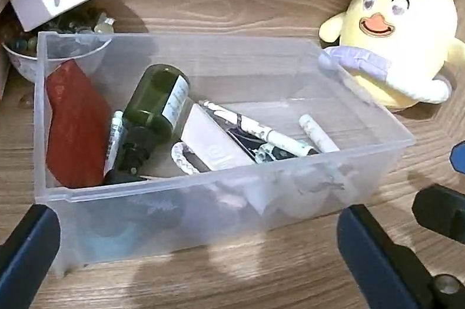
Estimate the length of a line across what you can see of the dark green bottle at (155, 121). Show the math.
True size ≈ 3.9 cm
Endpoints: (125, 109), (174, 130)
Size in pixels = √((174 − 125)² + (130 − 109)²) = 53 px
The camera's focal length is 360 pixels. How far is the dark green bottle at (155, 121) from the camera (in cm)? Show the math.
Depth = focal length × true size / size in pixels = 360 × 3.9 / 53 = 26.5 cm
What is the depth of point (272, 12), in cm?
44.1
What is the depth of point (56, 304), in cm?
17.2
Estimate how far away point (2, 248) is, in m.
0.08
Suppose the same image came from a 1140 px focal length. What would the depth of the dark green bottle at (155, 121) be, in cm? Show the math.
Depth = focal length × true size / size in pixels = 1140 × 3.9 / 53 = 83.9 cm
